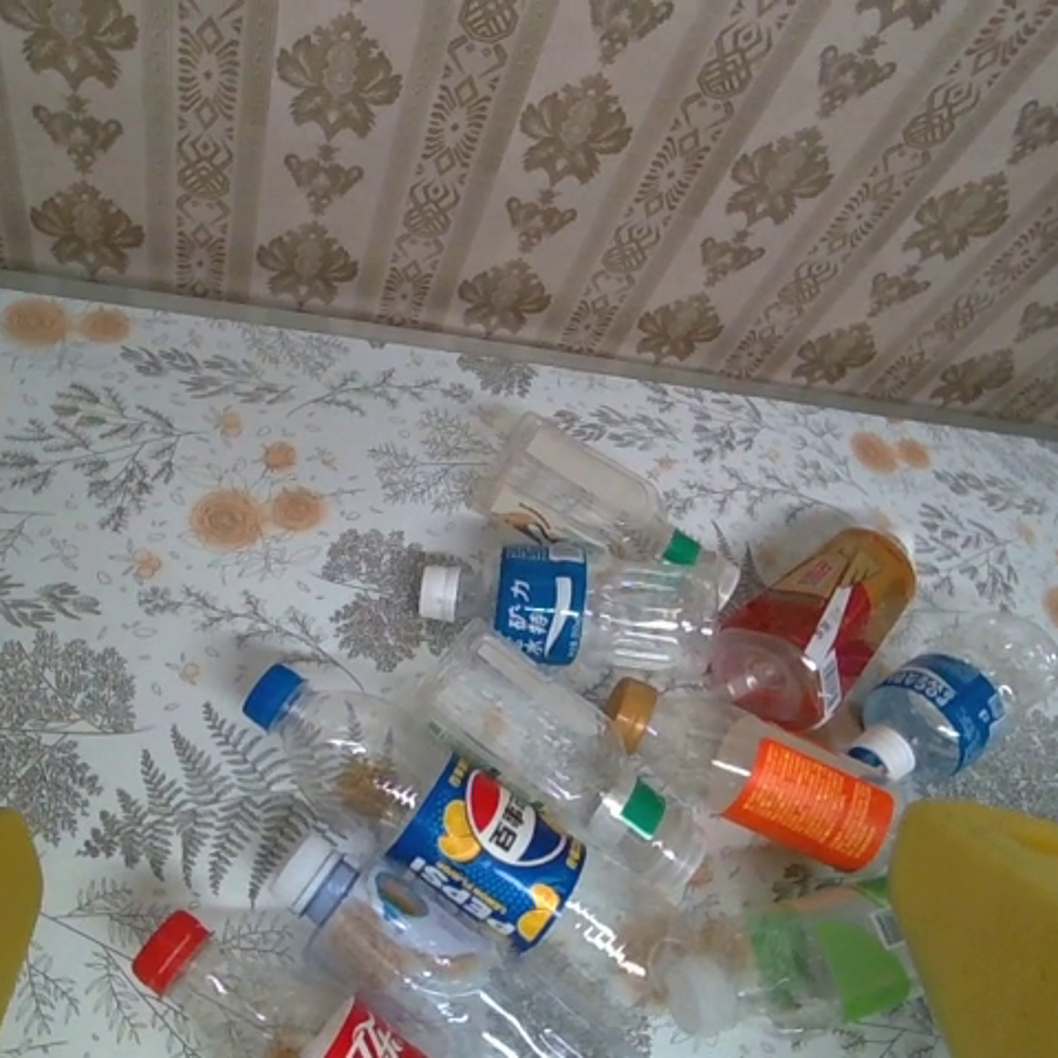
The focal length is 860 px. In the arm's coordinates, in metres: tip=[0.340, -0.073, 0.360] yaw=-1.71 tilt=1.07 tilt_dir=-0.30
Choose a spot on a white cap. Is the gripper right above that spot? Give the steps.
White cap: at (699, 990)
Where the gripper would land: (242, 1038)
Error right in the picture ~ 0.209 m
Error up in the picture ~ 0.019 m
Picture right, in the arm's axes = (cos(yaw), sin(yaw)) = (cos(-1.71), sin(-1.71)) = (-0.139, -0.990)
Picture up, in the arm's axes = (-sin(yaw), cos(yaw)) = (0.990, -0.139)
Move = error right * picture right + error up * picture up = 0.209 * (-0.139, -0.990) + 0.019 * (0.990, -0.139) = (-0.010, -0.210) m
New position = tip + move = (0.340, -0.073) + (-0.010, -0.210) = (0.330, -0.283) m
Length of the move = sqrt((-0.010)**2 + (-0.210)**2) = 0.210 m
Lined up (within 0.02 m)? 0.210 >= 0.02, so no
